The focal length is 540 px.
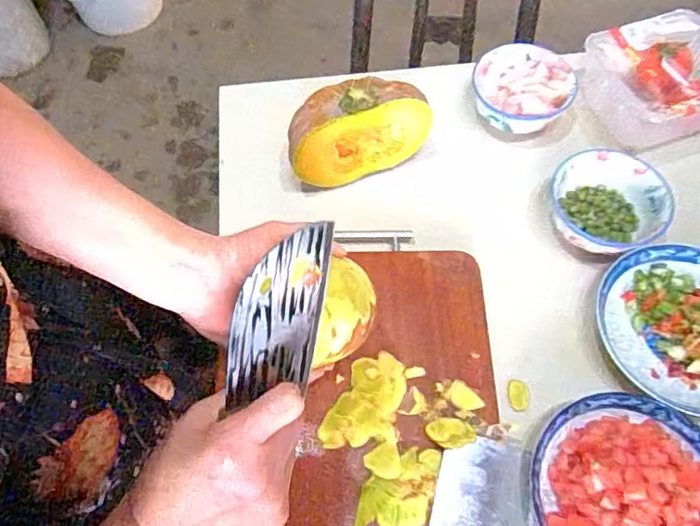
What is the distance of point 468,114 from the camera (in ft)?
2.289

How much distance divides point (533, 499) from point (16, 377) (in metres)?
0.410

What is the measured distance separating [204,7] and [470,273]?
1.571m

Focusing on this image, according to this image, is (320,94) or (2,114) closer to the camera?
(2,114)

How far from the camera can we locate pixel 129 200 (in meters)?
0.363

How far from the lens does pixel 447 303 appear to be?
54.9 centimetres

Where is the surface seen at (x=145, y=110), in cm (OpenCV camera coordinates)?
(-58.6, -43.7, 154.5)

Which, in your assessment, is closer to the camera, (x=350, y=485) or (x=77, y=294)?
(x=77, y=294)

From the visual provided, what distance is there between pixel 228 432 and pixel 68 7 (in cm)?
177.6

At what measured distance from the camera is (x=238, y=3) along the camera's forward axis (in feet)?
5.729

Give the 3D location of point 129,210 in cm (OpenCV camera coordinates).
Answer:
(-14.7, -3.5, 35.8)

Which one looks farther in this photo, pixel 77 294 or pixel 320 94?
pixel 320 94

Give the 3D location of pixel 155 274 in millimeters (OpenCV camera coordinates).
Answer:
(-134, 8, 370)

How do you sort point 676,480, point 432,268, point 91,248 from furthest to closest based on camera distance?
point 432,268 > point 676,480 > point 91,248

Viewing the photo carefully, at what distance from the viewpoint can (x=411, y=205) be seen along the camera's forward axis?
0.660 metres

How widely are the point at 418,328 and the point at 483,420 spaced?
108mm

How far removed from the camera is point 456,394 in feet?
1.674

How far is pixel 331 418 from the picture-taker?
501 mm

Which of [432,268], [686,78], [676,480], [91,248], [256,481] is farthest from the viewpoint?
[686,78]

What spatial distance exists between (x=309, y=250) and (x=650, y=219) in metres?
0.441

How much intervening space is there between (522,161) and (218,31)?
1364 millimetres

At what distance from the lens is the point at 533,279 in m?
0.609

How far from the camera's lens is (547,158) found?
65.8cm
